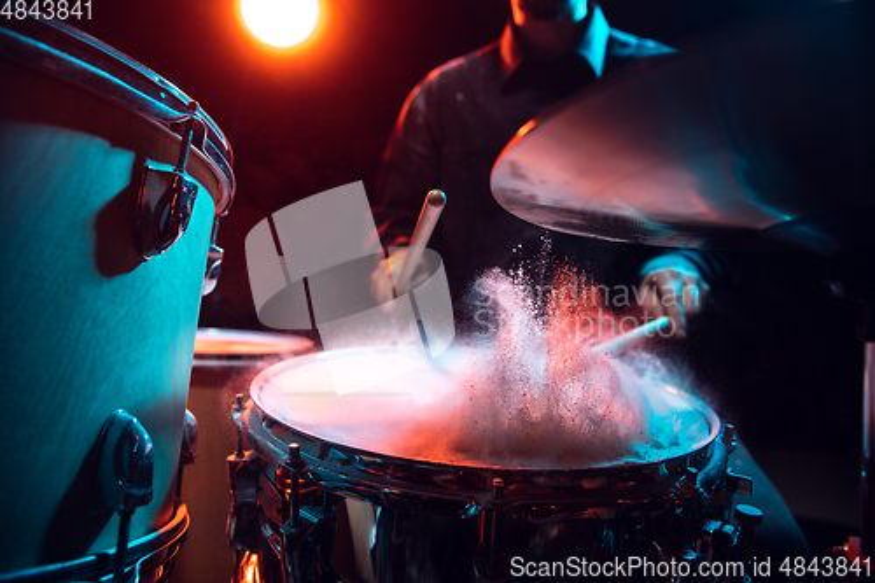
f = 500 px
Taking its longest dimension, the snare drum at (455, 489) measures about 0.385 m.
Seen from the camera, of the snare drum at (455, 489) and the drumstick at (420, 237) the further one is the drumstick.
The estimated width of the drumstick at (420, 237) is 0.016 m.
